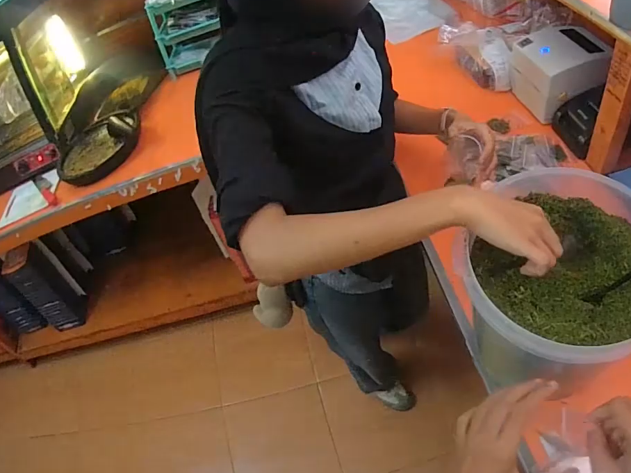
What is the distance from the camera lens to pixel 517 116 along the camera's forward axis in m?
0.916

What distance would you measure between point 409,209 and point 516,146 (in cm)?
50.0

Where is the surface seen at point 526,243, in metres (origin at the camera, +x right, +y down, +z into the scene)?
(0.197, 0.007, 0.368)

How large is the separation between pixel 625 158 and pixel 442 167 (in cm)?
39.9

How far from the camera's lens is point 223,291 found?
5.293ft

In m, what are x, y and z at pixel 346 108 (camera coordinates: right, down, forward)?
(0.038, -0.179, 0.581)

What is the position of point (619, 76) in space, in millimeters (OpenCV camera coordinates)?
(501, -281, 556)

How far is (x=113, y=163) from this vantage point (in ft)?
4.265

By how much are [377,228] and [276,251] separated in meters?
0.115

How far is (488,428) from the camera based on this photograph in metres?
0.343

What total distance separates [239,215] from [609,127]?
66.4 centimetres

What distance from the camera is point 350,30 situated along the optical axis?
1.924ft

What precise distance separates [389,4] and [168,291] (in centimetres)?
138.8

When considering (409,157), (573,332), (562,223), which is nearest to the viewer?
(573,332)

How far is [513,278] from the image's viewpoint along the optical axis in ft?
1.388

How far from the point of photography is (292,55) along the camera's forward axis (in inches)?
20.93

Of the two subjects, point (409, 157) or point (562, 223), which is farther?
point (409, 157)

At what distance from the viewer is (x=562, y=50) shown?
755 mm

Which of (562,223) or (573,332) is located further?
(562,223)

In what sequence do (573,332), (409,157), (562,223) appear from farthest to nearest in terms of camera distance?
(409,157)
(562,223)
(573,332)

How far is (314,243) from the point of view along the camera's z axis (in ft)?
1.458

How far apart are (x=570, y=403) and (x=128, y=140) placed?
1.375 m
